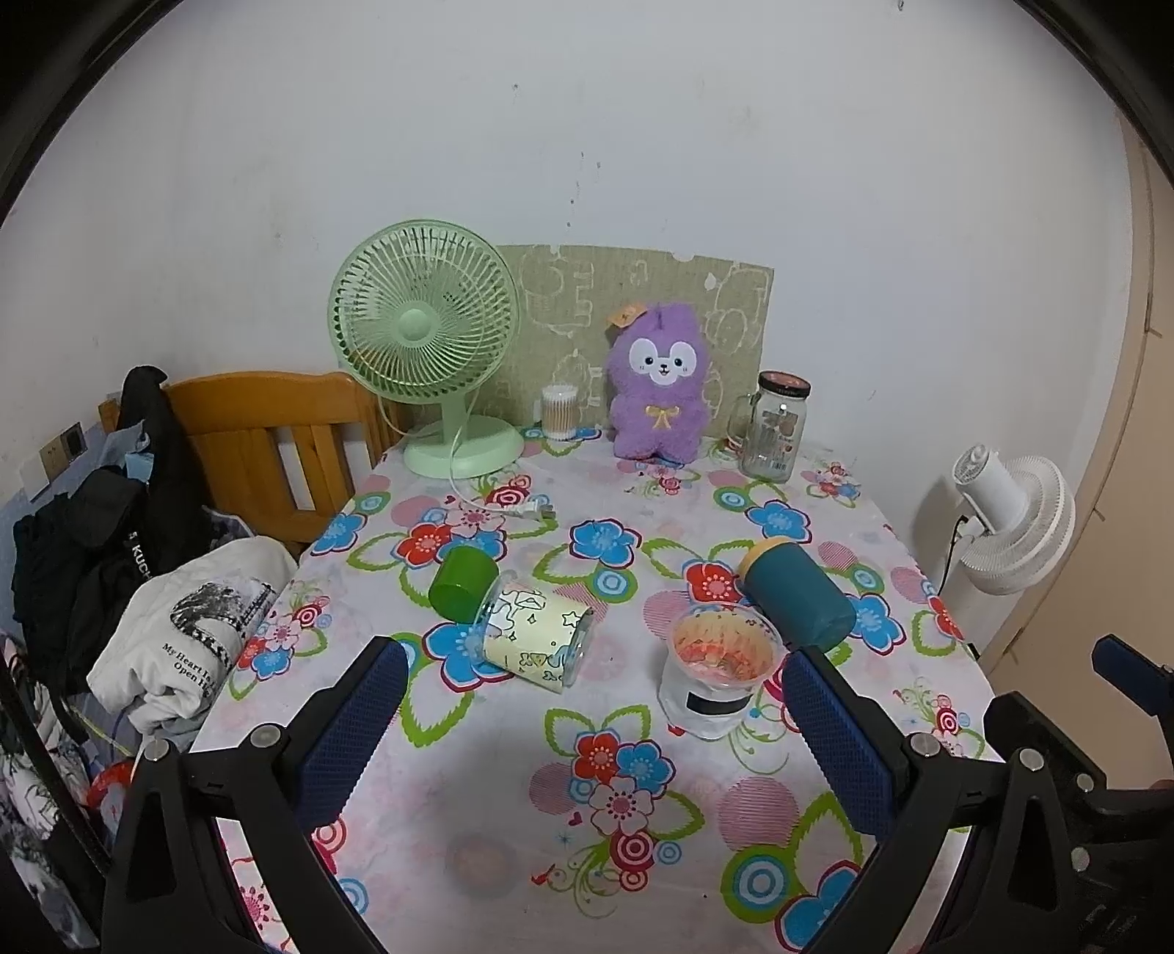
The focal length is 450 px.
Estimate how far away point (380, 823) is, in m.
0.21
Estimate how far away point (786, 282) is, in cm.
56.7
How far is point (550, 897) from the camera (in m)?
0.19
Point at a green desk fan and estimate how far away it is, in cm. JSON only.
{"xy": [425, 299], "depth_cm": 40.2}
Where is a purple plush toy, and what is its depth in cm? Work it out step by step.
Pixel: (658, 362)
Endpoints: (613, 384), (703, 383)
Size in the image = sqrt((703 - 613)**2 + (384 - 383)**2) = 90 px
Actual size ~ 12.2 cm
Distance = focal length * actual size / size in the image = 450 * 12.2 / 90 = 61.0 cm
